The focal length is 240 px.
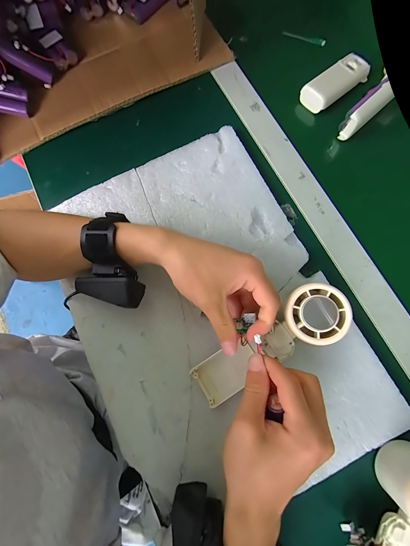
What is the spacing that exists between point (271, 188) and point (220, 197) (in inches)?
2.59

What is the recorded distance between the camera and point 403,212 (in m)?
0.586

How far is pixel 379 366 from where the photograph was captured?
0.256 m

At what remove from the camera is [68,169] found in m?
0.337

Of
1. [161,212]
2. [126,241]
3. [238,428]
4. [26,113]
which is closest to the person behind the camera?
[238,428]

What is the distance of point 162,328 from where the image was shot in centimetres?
28.0

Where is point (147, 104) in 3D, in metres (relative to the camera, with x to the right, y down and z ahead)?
(-0.084, -0.246, 0.356)

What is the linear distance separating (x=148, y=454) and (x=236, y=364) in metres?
0.126

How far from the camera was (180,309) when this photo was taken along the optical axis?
0.283 m

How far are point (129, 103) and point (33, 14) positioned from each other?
0.189 metres

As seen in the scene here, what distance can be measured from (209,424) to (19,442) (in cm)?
16.9

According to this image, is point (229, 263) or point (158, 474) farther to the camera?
point (158, 474)

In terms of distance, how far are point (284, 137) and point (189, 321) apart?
10.87 inches

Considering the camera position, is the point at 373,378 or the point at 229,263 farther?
the point at 373,378

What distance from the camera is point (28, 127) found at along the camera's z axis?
1.142 ft

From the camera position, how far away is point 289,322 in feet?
0.743

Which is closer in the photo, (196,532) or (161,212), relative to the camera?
(196,532)

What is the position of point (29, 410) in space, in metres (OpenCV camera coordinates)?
(-0.162, 0.127, 0.226)

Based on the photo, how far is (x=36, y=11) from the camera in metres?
0.354

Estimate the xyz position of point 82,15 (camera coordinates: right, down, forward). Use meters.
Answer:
(-0.189, -0.396, 0.377)

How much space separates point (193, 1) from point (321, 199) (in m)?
0.291

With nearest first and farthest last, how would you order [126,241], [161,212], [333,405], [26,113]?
1. [126,241]
2. [333,405]
3. [161,212]
4. [26,113]

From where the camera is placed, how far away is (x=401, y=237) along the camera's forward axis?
1.940 ft
